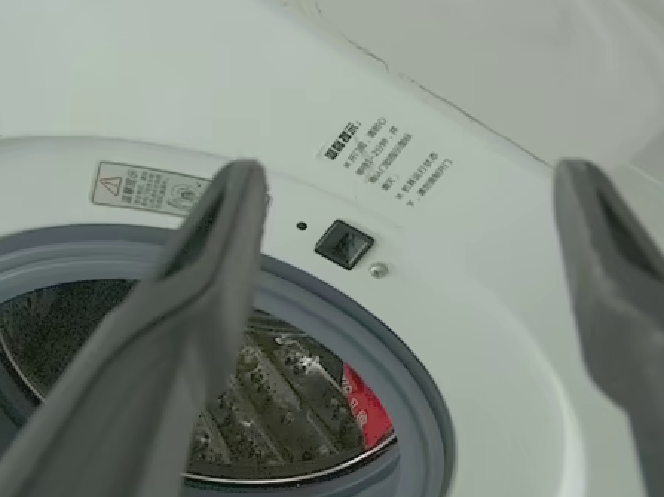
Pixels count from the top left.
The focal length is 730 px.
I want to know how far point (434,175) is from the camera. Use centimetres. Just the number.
31
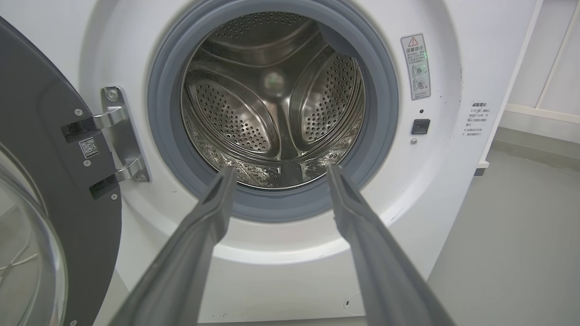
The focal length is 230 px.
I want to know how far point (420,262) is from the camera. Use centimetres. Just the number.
44
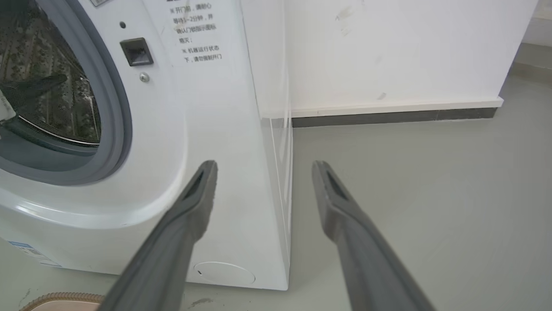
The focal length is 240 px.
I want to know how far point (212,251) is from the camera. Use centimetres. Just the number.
39
